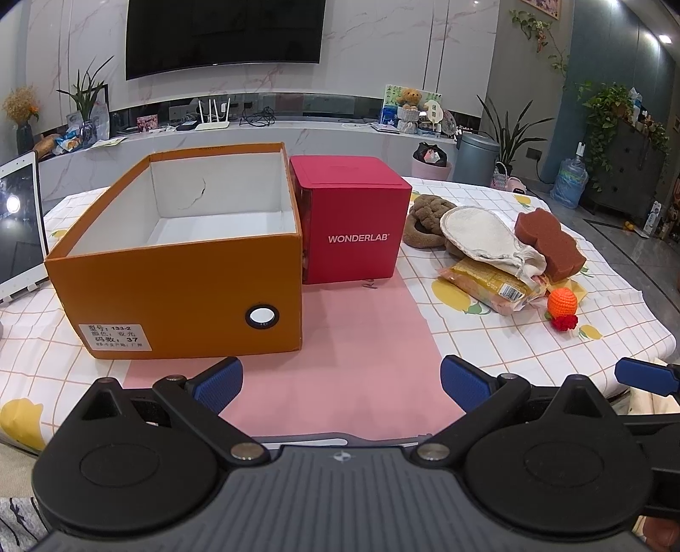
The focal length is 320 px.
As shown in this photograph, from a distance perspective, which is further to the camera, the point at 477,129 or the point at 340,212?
the point at 477,129

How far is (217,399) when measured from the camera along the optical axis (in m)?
0.114

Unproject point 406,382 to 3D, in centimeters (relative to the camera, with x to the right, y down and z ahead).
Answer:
(5.7, 8.6, 26.2)

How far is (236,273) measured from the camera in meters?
0.212

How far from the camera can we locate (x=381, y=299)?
1.143ft

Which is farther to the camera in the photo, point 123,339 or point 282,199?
point 282,199

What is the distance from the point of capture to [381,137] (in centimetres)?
166.2

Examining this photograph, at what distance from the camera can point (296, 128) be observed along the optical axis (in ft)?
5.178

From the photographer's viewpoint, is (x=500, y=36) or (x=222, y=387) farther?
(x=500, y=36)

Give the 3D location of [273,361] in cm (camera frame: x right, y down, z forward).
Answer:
(-5.8, 6.7, 26.6)

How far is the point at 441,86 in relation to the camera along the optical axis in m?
1.717

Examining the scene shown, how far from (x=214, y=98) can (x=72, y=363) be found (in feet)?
6.098

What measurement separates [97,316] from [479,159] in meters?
1.857

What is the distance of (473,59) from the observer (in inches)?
62.88

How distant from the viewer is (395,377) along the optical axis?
0.267 meters

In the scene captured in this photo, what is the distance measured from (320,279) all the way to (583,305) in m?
0.387

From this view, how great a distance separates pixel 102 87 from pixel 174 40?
0.600 m

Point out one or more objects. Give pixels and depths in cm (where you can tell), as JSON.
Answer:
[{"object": "orange crochet ball", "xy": [562, 302], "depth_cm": 31.8}, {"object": "red WONDERLAB box", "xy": [353, 221], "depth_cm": 32.3}, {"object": "tablet", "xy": [21, 221]}, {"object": "brown sponge", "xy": [548, 242], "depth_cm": 38.1}, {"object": "pink mat", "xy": [340, 353], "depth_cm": 28.3}, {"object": "white mitt", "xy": [480, 232], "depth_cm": 40.0}]
